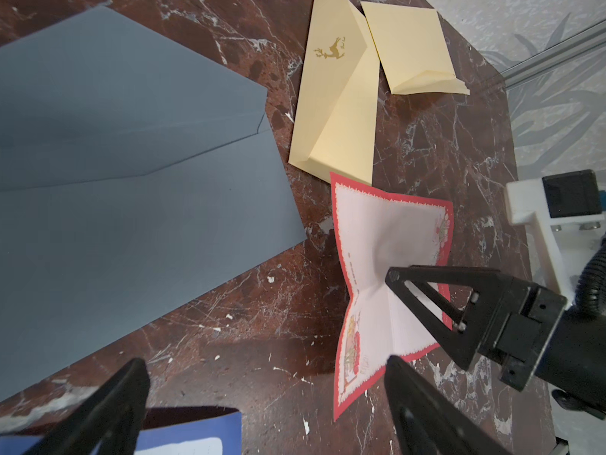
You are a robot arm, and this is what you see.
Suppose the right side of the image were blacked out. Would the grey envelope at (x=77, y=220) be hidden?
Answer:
no
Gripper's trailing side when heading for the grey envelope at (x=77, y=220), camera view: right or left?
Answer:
right
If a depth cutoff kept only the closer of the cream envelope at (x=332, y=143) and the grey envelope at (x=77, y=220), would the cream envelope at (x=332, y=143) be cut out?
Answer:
yes
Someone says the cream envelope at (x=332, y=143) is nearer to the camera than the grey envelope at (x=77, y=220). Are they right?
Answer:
no
